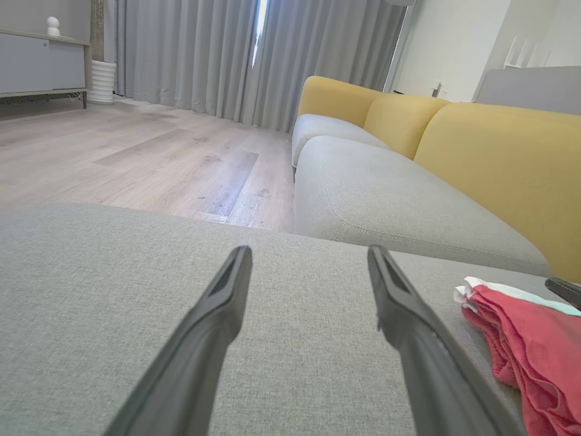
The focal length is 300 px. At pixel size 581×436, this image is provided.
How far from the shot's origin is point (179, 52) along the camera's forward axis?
128.55 inches

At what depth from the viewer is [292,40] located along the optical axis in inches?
126.56

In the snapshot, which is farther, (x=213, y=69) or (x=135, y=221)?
(x=213, y=69)

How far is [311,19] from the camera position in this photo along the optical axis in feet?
10.297

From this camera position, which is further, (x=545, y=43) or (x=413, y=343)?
(x=545, y=43)

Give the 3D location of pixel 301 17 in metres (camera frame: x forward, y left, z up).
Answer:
(3.133, -0.113, 2.086)

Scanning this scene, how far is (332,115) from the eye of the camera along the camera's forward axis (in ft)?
8.789

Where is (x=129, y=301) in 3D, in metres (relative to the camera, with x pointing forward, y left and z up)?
(0.232, 0.124, -0.065)

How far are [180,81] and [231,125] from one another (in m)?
0.809

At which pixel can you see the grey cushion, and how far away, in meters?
(40, 303), 0.217 meters

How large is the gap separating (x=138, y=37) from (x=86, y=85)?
115.8cm

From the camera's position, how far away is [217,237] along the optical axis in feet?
1.173

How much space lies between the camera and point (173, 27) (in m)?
3.178

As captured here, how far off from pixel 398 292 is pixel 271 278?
0.221m

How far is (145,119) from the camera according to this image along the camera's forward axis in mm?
2579

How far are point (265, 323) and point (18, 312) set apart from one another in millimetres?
173

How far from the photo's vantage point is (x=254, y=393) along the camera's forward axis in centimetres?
17.9
